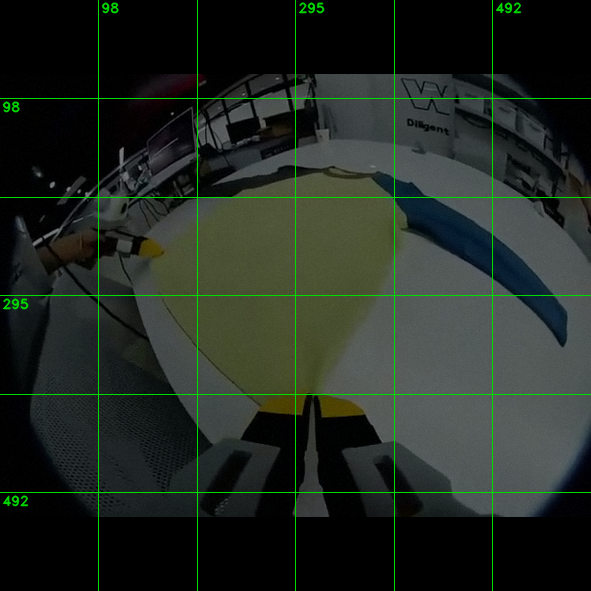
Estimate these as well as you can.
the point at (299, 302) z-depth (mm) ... 168
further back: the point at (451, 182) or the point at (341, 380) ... point at (451, 182)
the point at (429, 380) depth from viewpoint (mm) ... 111
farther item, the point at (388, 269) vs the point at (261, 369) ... point at (388, 269)
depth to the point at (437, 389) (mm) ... 106
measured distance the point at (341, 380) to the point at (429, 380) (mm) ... 66
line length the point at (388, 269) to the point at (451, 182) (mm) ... 425
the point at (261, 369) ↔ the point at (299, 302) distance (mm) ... 65
